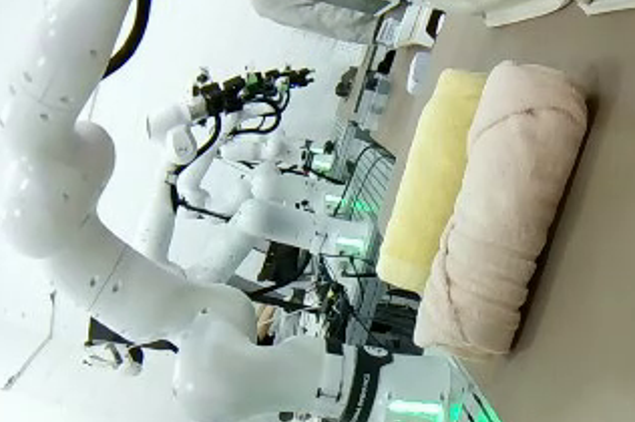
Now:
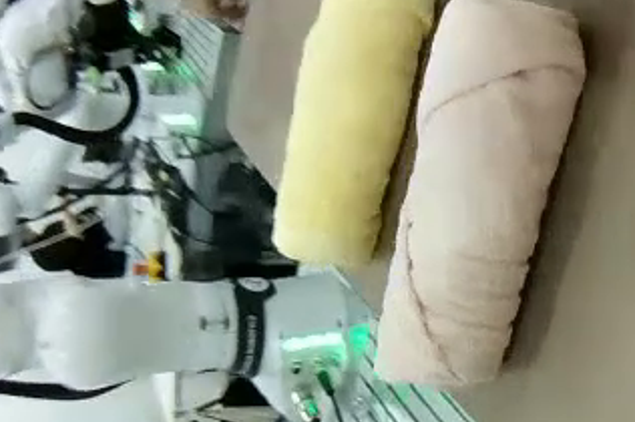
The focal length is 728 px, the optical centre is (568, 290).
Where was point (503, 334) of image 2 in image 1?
[509, 313]
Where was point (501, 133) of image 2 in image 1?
[513, 152]
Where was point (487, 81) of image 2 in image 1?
[506, 116]
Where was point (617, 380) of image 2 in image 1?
[575, 338]
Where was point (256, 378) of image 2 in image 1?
out of view
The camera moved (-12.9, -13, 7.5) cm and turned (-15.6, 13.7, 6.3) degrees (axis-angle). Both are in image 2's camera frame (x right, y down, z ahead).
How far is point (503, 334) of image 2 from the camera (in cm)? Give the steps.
Same point in image 1: (509, 313)
Lens distortion: small
With the camera's turn undone = (509, 313) rotated by (15.6, -13.7, -6.3) degrees = (313, 124)
Shift in y = 124 - 334 = -210 px
Pixels from centre = 124 - 290 = -166 px
Depth = (focal length * move down - pixels from centre * move ahead) / shift = (728 * (-13) - (-166) * 7.5) / (-210) = (-9464 - (-1245)) / (-210) = -8219 / (-210) = 39.1 cm
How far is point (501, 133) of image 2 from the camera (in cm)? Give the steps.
Same point in image 1: (513, 152)
Lens distortion: small
With the camera's turn undone = (513, 152) rotated by (15.6, -13.7, -6.3) degrees = (286, -66)
Shift in x = 286 - 501 = -215 px
Pixels from centre = 286 - 568 = -282 px
Depth = (focal length * move right - pixels from centre * move ahead) / shift = (728 * (-12.9) - (-282) * 7.5) / (-215) = (-9391.2 - (-2115)) / (-215) = -7276.2 / (-215) = 33.8 cm
